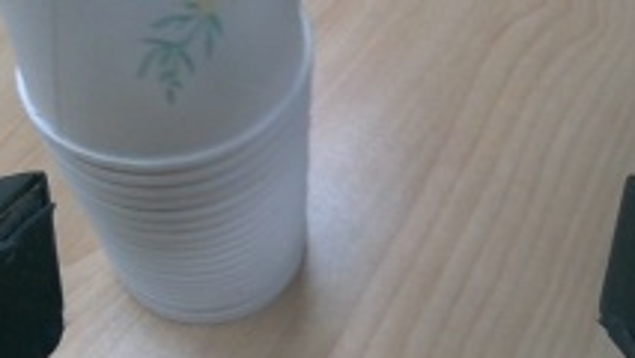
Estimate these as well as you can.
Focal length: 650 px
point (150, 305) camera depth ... 21.6 cm
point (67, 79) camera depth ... 12.7 cm
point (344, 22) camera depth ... 30.2 cm
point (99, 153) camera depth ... 14.3 cm
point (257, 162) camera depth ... 15.6 cm
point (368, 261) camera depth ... 23.6 cm
